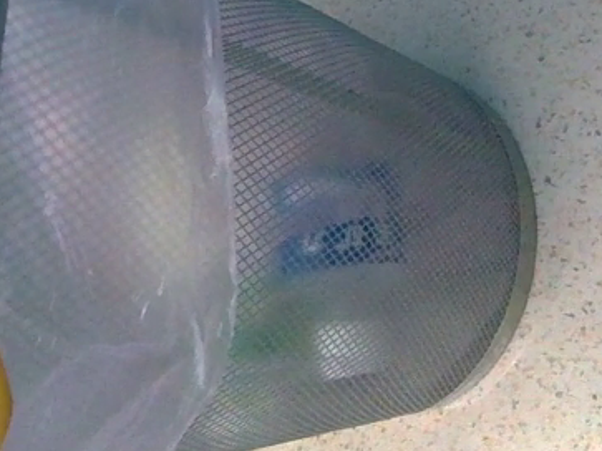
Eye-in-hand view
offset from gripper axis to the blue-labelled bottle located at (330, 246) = 0.3 centimeters to the right, 6.8 centimeters down
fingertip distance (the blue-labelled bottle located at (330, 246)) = 14.3 centimeters
